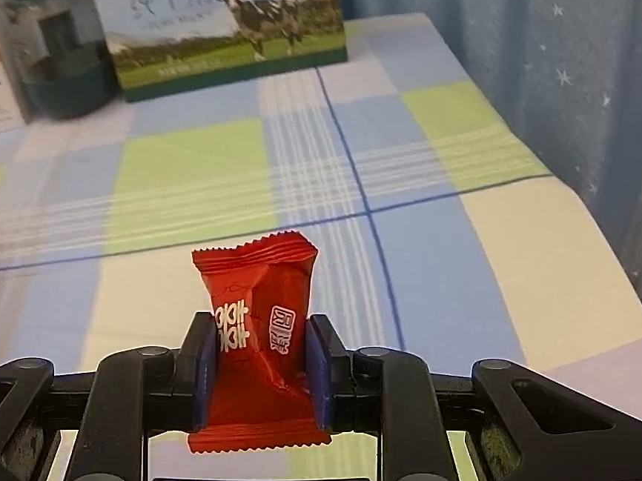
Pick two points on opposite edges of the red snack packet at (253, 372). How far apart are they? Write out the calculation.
True size ≈ 5.4 cm
Edges: (245, 244), (259, 448)
Size in the image = √((259 - 245)² + (448 - 244)²) = 204 px
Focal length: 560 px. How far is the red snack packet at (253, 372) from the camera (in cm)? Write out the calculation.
Depth = focal length · true size / size in the image = 560 · 5.4 / 204 = 14.8 cm
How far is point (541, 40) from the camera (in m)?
0.75
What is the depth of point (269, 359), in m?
0.13
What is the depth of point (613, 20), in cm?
67.6
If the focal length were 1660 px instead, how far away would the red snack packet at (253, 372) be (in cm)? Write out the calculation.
Depth = focal length · true size / size in the image = 1660 · 5.4 / 204 = 43.9 cm
